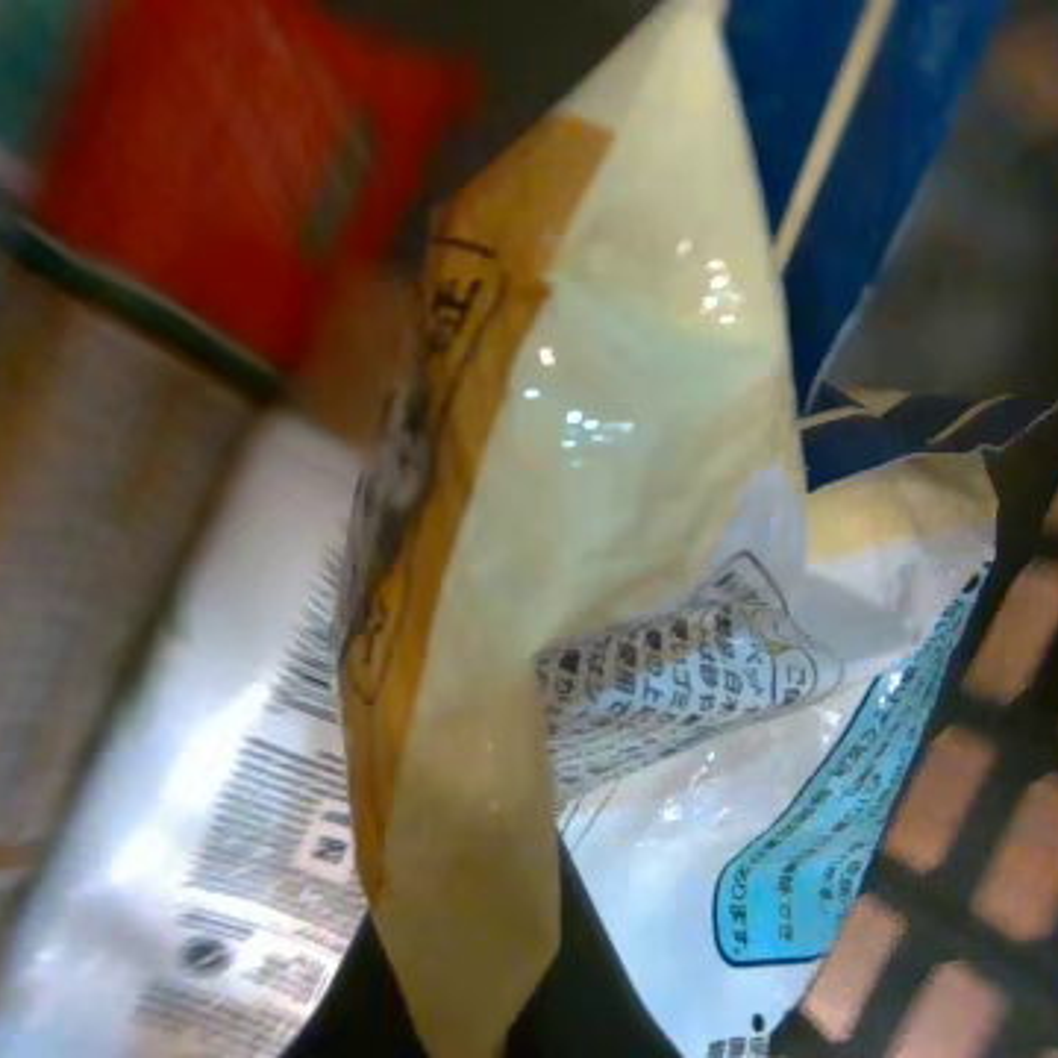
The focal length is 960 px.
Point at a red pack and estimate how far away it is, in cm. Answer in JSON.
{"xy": [239, 148], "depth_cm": 13.2}
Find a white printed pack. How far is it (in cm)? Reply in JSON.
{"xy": [224, 853], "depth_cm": 13.8}
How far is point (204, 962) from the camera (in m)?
0.142
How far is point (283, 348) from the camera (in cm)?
14.2
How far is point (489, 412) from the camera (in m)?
0.075
